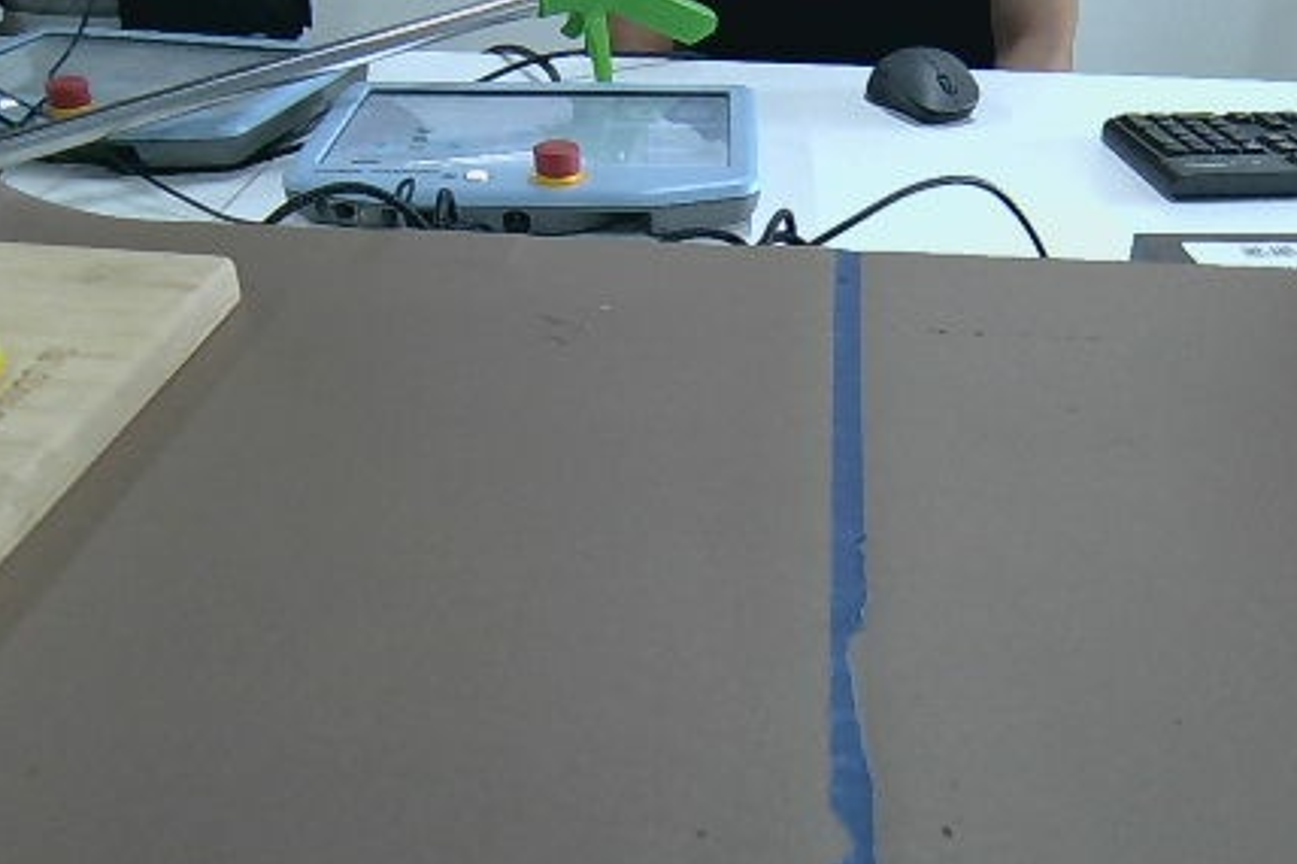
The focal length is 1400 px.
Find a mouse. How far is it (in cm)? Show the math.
Pixel: (922, 83)
Edge pixels: (868, 84), (977, 84)
Span in the image = 977 − 868 = 109 px
Actual span ≈ 8.5 cm
Distance from the camera = focal length × actual span / span in the image = 1400 × 8.5 / 109 = 109.2 cm
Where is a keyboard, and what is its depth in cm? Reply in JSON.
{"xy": [1198, 156], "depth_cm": 96.9}
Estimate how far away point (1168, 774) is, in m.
0.330
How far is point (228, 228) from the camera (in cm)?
59.4
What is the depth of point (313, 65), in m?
0.954
